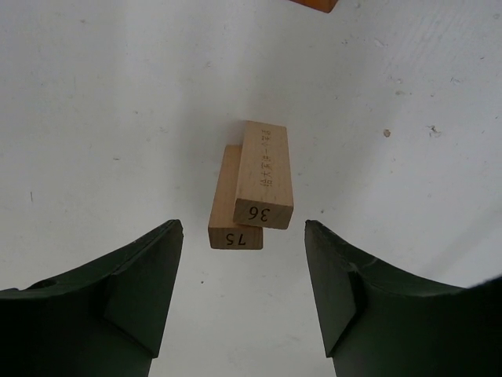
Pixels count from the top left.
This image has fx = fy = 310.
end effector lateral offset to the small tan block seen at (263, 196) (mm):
10 to the right
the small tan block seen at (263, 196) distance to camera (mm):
129
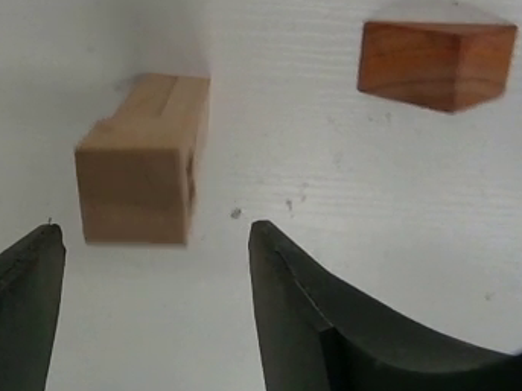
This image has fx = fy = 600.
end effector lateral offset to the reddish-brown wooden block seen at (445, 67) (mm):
104 to the right
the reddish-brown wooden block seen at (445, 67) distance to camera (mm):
219
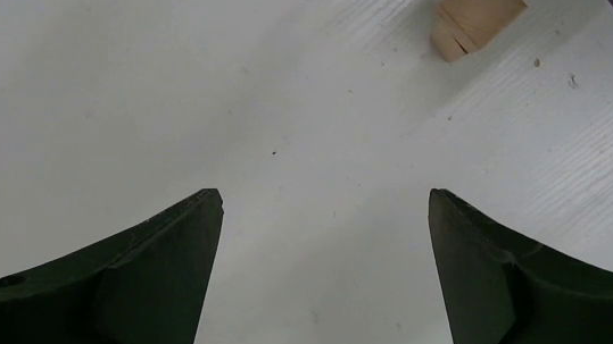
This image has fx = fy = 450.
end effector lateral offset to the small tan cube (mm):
75 to the right
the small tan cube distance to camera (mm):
210
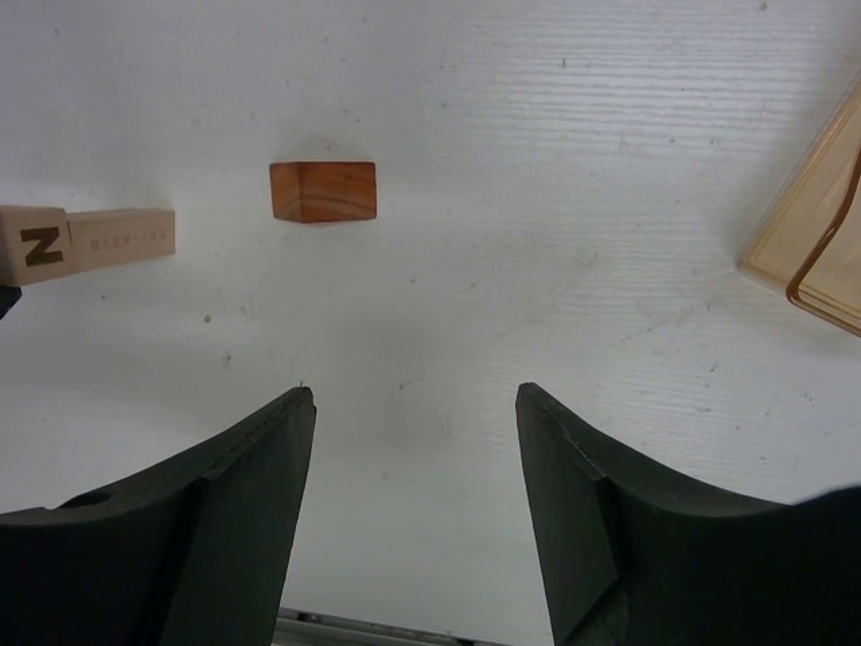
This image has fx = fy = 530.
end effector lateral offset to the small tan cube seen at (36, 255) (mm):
158 to the left
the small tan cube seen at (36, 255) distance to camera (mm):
218
